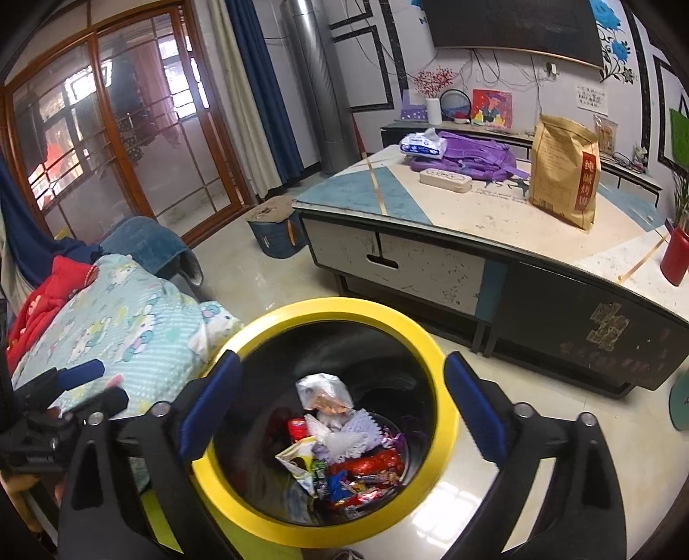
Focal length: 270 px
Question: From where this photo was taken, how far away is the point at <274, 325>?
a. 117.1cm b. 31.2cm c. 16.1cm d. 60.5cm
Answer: b

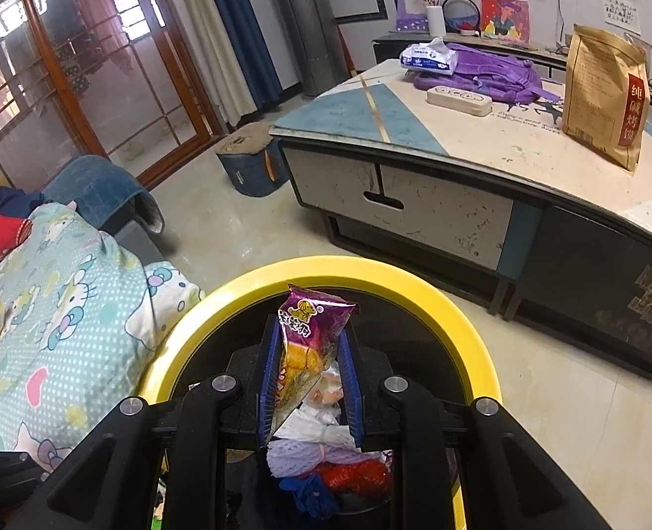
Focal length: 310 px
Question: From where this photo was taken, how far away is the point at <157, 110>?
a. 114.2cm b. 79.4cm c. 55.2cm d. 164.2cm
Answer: d

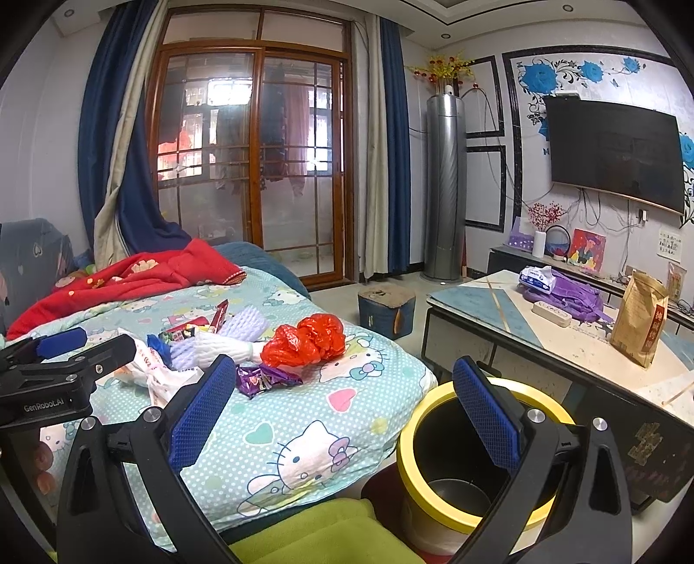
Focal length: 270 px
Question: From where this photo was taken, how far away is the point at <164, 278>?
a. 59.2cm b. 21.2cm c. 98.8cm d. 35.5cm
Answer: a

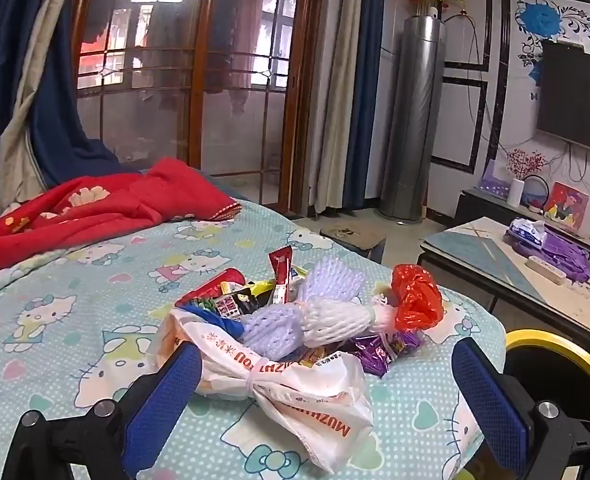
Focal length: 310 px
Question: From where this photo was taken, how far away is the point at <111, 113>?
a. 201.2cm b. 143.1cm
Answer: b

